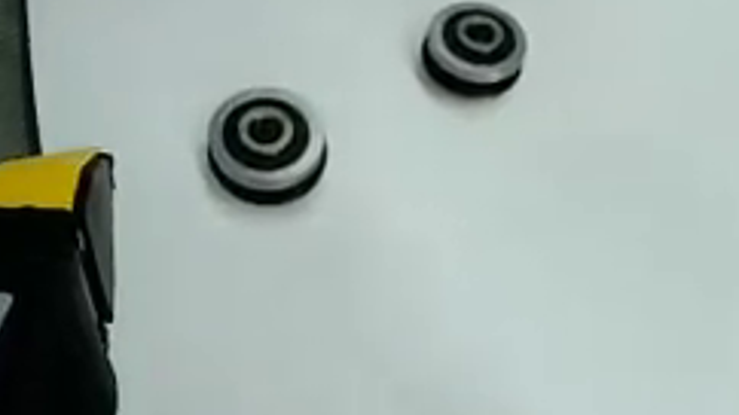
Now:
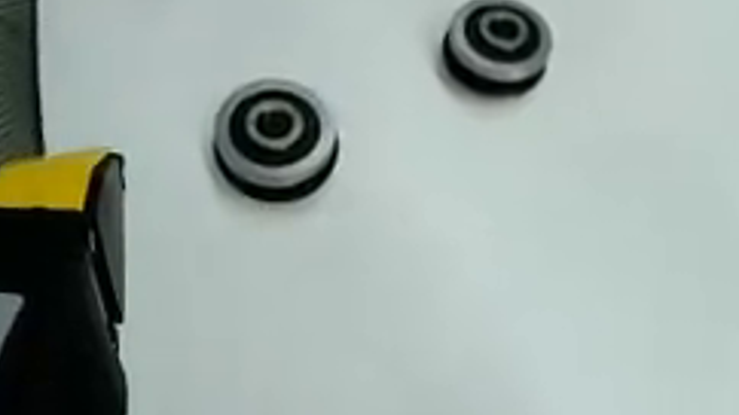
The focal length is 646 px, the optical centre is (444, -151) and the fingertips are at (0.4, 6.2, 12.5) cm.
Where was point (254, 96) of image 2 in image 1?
[246, 103]
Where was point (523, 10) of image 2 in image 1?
[499, 14]
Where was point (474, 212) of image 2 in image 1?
[458, 210]
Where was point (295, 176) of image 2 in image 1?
[286, 180]
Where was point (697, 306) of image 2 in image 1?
[679, 299]
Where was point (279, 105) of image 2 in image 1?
[269, 112]
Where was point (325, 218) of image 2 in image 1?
[314, 220]
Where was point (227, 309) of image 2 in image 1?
[224, 309]
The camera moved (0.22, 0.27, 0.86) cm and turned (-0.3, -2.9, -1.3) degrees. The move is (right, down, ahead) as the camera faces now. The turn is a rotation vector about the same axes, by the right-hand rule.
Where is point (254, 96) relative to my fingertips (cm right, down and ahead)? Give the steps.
Match in image 1: (246, 103)
Lens distortion: too large to triangulate
Estimated depth ≈ 20.8 cm
Right of the camera ≈ -6.6 cm
Down from the camera ≈ 8.6 cm
Offset = (right, down, depth) - fingertips = (-6.6, 8.6, 20.8) - (0.4, 6.2, 12.5) = (-7.0, 2.4, 8.3) cm
Is that point where the fingertips would close? no
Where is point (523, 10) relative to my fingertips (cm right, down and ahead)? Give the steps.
Match in image 1: (499, 14)
Lens distortion: small
Without the rotation = (499, 14) rotated by (0.3, 2.9, 1.3) degrees = (528, 13)
Disparity in x = 528 - 523 = 5 px, too small to triangulate
Estimated depth ≈ 26.2 cm
Right of the camera ≈ 3.3 cm
Down from the camera ≈ 6.7 cm
Offset = (right, down, depth) - fingertips = (3.3, 6.7, 26.2) - (0.4, 6.2, 12.5) = (2.9, 0.5, 13.7) cm
Is that point where the fingertips would close? no
